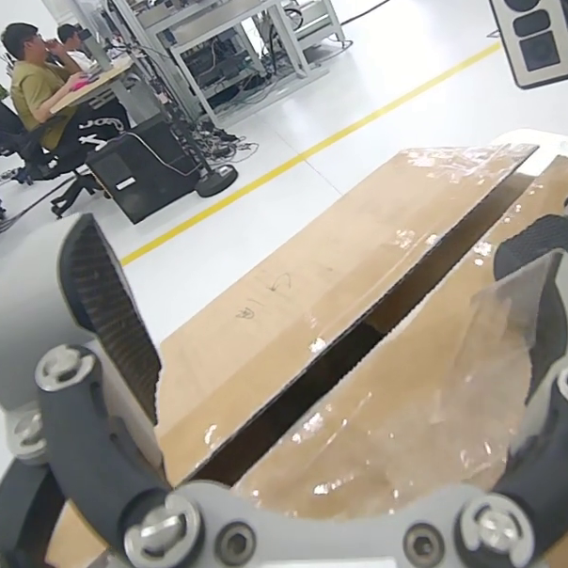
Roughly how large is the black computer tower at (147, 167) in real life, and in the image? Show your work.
Actual size ≈ 48.8 cm
Endpoints: (111, 194), (181, 144)
Apparent size = √((181 - 111)² + (194 - 144)²) = 86 px
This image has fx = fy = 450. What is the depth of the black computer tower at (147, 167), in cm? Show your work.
Depth = focal length × actual size / apparent size = 450 × 48.8 / 86 = 255.3 cm
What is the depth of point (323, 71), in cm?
357.9
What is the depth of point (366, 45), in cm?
365.2
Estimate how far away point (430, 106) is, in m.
2.30
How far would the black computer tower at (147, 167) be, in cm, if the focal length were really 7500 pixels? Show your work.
Depth = focal length × actual size / apparent size = 7500 × 48.8 / 86 = 4255.8 cm
